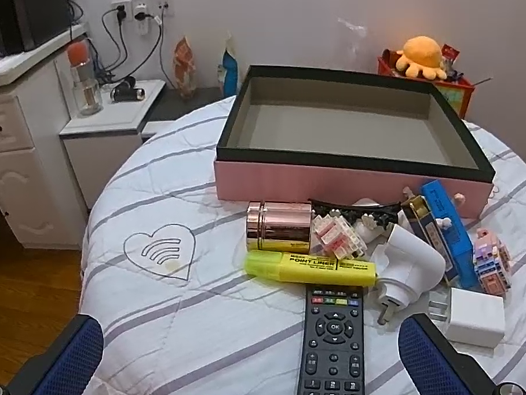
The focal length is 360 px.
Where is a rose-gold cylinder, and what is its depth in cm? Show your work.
Pixel: (277, 226)
Endpoints: (246, 226), (310, 228)
Span in the image = sqrt((310 - 246)^2 + (228 - 226)^2) = 64 px
Real span ≈ 5.1 cm
Distance = focal length * real span / span in the image = 360 * 5.1 / 64 = 28.7 cm
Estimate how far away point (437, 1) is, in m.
1.040
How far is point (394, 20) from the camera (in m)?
1.116
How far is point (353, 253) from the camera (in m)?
0.280
